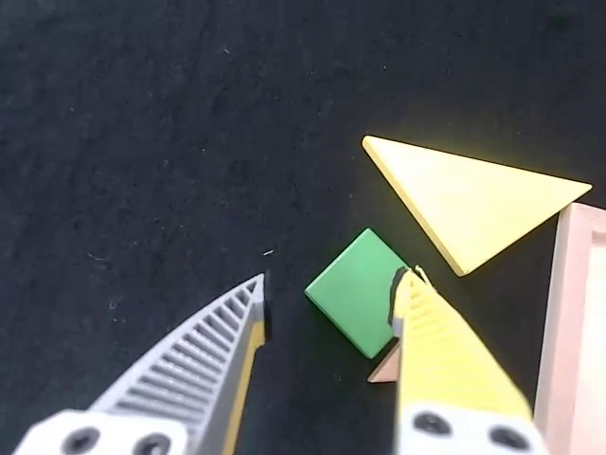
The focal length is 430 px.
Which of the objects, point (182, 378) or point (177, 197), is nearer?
point (182, 378)

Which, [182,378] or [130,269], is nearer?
[182,378]

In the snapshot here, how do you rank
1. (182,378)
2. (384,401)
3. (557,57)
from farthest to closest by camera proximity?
1. (557,57)
2. (384,401)
3. (182,378)

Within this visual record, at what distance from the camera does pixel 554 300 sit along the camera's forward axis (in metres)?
0.17

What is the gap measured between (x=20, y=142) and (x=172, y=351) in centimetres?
13.1

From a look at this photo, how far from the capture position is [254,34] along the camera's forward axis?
19.2 cm

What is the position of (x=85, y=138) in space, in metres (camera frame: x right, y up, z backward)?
(-0.085, 0.034, -0.177)

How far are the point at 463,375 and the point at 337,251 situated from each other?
8.5 centimetres

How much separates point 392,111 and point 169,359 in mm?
139

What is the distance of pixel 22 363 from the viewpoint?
0.515 feet

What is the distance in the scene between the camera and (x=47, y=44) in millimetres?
186

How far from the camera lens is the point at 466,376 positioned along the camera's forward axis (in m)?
0.09

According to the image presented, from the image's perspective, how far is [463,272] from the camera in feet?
0.54

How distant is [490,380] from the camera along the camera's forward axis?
88mm

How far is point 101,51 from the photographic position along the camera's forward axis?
0.19m

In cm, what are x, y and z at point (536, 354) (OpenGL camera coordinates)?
(9.4, -5.1, -16.6)

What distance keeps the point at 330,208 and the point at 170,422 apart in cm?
11.5

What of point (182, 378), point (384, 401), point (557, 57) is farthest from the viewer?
point (557, 57)

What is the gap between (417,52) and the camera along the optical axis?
194 millimetres

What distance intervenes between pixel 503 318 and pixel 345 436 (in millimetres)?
76

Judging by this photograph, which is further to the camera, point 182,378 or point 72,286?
point 72,286

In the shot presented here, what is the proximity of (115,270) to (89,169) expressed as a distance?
4.3 centimetres

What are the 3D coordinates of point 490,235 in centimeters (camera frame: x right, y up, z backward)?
(7.7, -0.5, -16.9)
